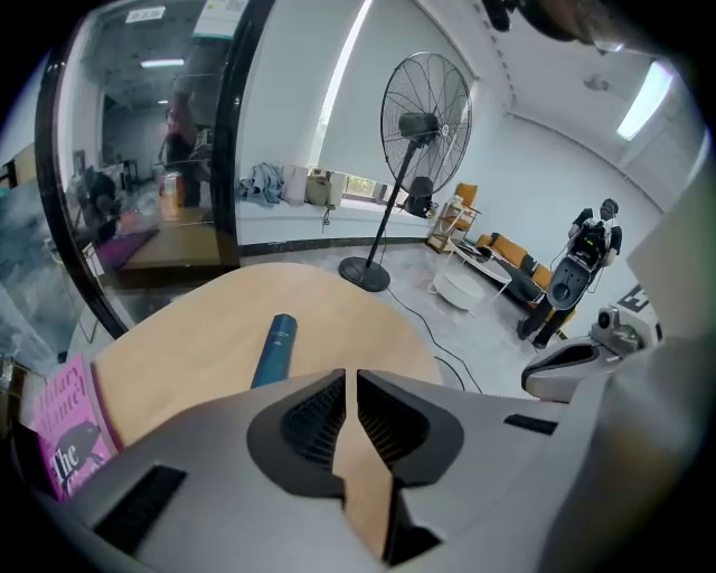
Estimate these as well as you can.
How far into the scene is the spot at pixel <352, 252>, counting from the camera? 155.9cm
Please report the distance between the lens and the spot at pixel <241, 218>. 88.6cm
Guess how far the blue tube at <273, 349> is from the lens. 21.1cm
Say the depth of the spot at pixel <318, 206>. 113.6cm
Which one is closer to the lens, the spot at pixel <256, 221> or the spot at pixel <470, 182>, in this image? The spot at pixel <256, 221>
